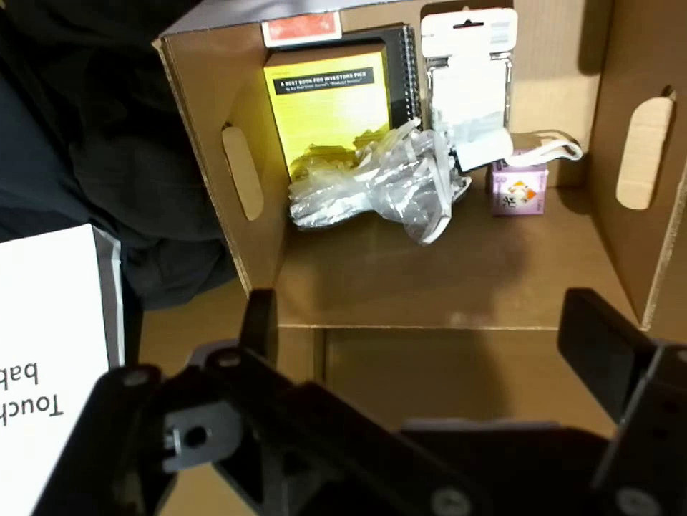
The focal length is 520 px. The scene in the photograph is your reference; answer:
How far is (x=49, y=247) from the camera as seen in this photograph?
1.750ft

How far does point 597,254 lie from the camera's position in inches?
23.68

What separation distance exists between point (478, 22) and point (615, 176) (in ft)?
0.732

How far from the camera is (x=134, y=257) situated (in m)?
0.581

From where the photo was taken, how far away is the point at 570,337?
0.158 meters

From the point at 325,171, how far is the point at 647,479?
601 mm

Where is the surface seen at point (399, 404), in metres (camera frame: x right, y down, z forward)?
(0.055, 0.145, 0.523)

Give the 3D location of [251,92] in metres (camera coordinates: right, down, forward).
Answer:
(-0.103, -0.186, 0.584)

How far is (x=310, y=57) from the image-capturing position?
2.009 feet

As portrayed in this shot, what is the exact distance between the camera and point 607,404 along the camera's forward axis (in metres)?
0.138

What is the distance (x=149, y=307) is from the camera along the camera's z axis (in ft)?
2.006

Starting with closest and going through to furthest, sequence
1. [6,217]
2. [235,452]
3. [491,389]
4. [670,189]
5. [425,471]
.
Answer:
[425,471] < [235,452] < [670,189] < [491,389] < [6,217]

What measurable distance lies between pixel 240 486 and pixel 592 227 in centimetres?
62.2

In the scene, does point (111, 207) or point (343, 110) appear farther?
point (343, 110)

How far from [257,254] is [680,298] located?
0.476m

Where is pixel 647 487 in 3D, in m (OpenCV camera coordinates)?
(0.042, 0.032, 0.074)

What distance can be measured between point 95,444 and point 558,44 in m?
0.646

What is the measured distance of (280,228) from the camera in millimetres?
674

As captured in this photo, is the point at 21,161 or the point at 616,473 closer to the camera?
the point at 616,473

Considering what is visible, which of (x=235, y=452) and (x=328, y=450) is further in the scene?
(x=235, y=452)

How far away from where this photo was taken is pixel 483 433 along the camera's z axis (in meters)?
0.096

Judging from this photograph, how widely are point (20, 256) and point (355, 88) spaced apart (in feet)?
1.353

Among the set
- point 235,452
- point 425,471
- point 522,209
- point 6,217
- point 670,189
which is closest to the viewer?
point 425,471
